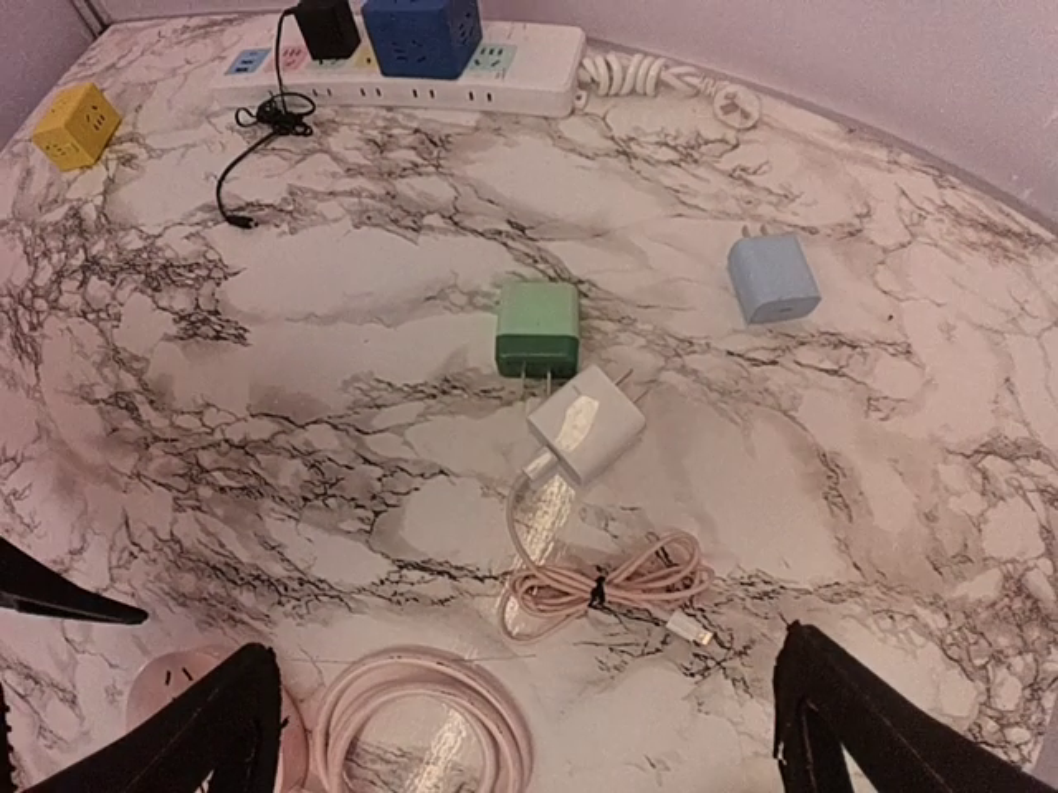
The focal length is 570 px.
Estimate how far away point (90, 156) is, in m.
0.396
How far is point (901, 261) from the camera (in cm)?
30.9
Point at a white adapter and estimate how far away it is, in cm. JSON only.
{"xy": [589, 422], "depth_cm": 26.2}
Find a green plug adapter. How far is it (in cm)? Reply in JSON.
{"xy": [538, 329], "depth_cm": 28.0}
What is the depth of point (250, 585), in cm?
27.2
